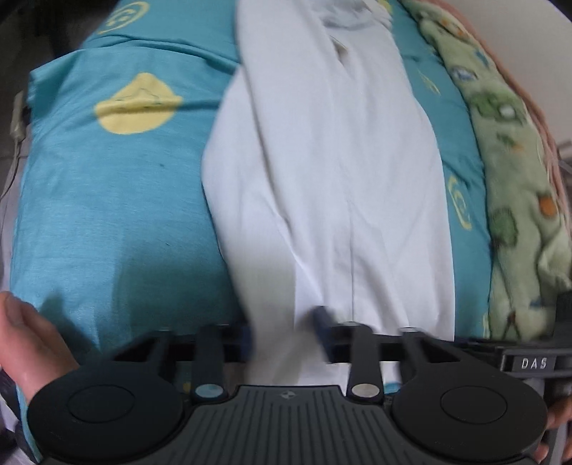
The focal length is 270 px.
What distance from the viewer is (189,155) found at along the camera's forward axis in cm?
17.2

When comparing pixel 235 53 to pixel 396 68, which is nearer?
pixel 235 53

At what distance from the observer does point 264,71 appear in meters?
0.189

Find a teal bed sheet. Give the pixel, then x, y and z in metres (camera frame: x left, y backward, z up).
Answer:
[106, 197], at (0.121, -0.145, 0.035)

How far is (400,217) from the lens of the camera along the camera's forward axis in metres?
0.223

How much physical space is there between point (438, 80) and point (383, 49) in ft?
0.966

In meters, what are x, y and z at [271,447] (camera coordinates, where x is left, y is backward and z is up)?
(0.004, -0.043, -0.039)

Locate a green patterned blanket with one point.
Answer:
(518, 178)

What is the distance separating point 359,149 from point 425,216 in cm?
9.4

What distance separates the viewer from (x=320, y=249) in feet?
0.554

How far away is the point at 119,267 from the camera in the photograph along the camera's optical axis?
142 mm

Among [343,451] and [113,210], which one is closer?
[343,451]

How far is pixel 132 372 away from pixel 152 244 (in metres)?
0.108

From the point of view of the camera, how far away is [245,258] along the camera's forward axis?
154 millimetres

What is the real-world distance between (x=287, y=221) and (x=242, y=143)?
0.214ft

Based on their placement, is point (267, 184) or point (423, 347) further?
point (267, 184)

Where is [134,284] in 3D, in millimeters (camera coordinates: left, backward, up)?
(95, -144, -21)

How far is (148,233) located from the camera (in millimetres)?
153

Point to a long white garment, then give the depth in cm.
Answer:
(339, 161), 19.7 cm

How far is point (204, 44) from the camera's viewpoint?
187 mm
